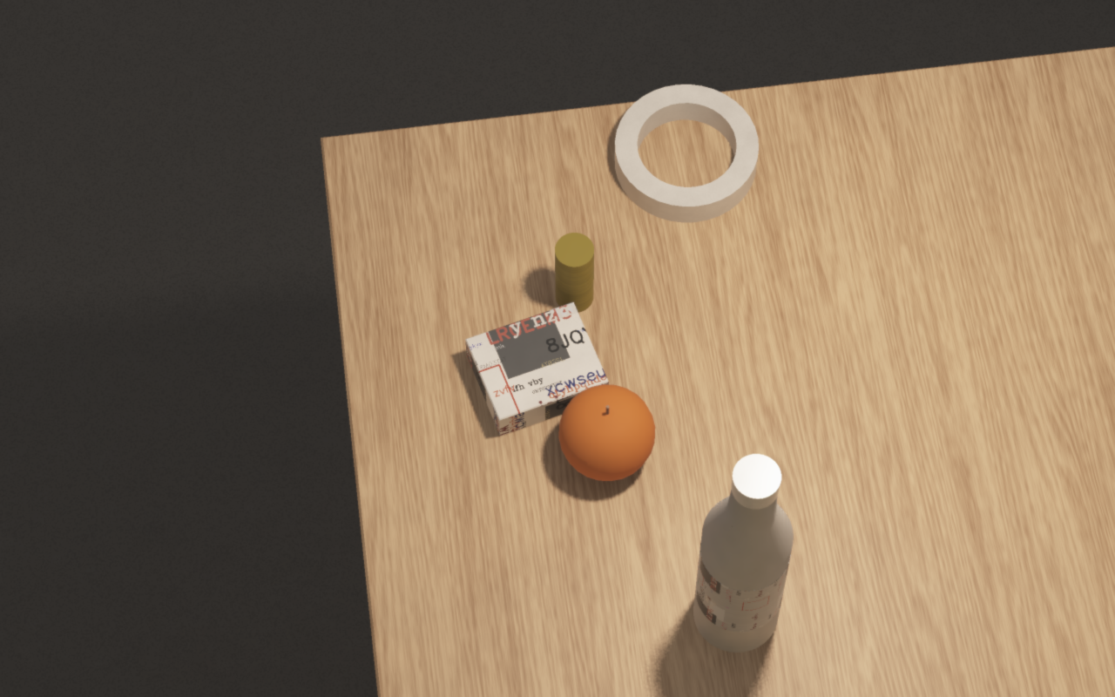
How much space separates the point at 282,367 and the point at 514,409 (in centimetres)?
102.3

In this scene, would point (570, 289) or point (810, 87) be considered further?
point (810, 87)

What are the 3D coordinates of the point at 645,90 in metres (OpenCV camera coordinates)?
(0.105, -0.306, 2.941)

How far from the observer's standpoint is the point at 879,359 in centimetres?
183.8

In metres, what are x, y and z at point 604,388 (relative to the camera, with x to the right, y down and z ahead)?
(0.034, 0.028, 1.765)

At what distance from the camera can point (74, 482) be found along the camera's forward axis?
2.71 meters

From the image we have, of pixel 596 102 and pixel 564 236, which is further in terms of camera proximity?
pixel 596 102

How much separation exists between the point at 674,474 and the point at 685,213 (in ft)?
0.69

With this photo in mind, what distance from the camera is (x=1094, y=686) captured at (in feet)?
5.64

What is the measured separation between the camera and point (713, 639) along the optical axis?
1.72m

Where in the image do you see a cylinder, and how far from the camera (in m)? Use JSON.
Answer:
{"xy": [574, 271], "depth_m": 1.801}

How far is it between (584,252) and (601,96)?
116.0cm

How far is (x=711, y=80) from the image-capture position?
294.6cm

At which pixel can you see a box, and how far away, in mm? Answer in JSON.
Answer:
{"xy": [534, 367], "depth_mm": 1806}

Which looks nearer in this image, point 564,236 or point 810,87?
point 564,236

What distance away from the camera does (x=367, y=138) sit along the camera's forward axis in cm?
193.0

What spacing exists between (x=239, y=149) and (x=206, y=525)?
1.572ft

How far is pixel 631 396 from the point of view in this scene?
1.76 m

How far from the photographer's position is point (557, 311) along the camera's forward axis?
1827 millimetres
